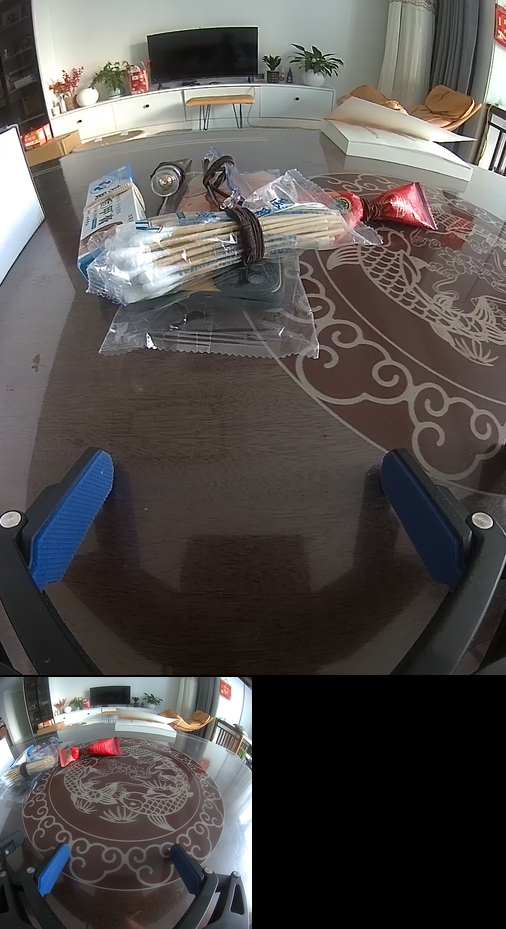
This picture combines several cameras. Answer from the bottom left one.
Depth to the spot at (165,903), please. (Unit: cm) 7.8
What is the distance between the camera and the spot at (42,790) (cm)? 16.1
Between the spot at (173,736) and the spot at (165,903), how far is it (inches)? 16.9
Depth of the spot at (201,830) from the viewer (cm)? 12.9
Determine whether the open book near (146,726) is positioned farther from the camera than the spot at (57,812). yes
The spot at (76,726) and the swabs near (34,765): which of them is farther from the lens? spot at (76,726)
